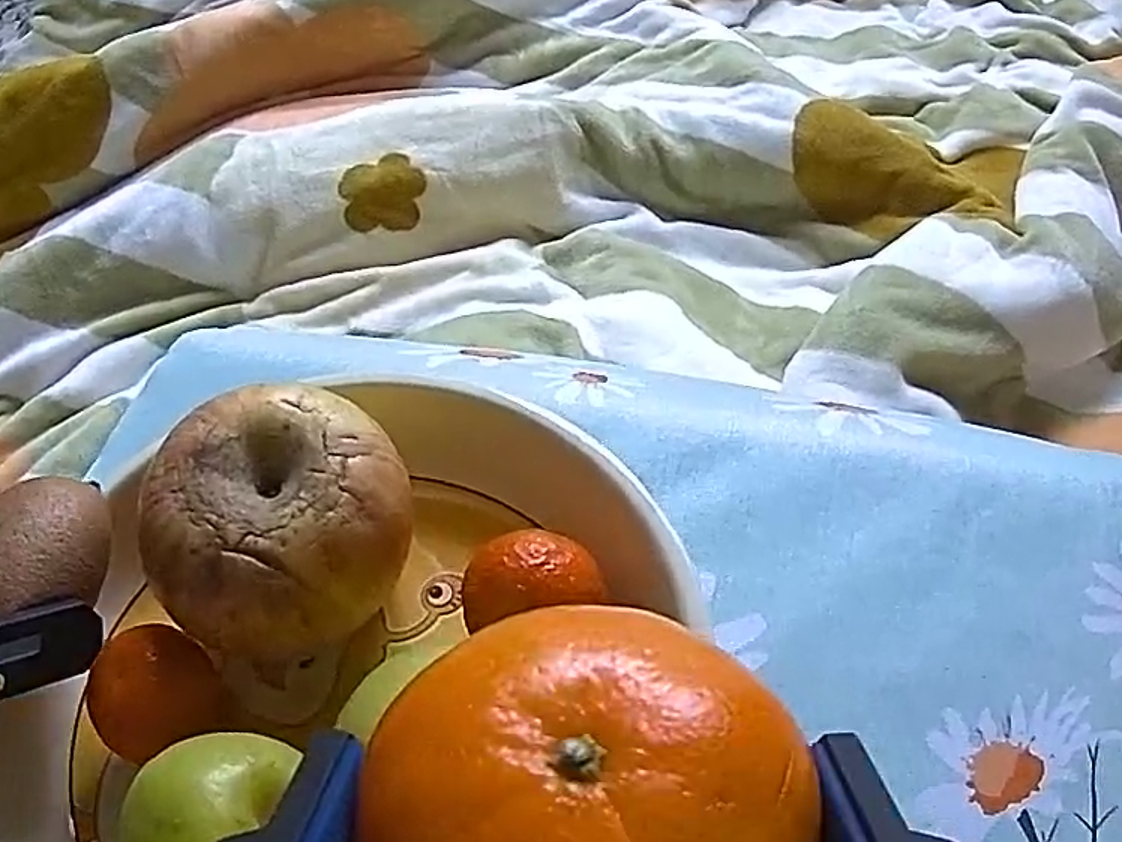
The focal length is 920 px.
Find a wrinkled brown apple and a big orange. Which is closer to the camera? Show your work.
Wrinkled brown apple: pixel (273, 503), depth: about 20.9 cm
Big orange: pixel (590, 800), depth: about 9.1 cm
Depths: 9.1 < 20.9
Answer: big orange
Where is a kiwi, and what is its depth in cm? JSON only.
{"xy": [39, 544], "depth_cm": 19.8}
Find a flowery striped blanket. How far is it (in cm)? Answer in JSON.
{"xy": [698, 117], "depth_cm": 62.5}
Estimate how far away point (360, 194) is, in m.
0.63
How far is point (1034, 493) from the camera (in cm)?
26.1
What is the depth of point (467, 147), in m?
0.63
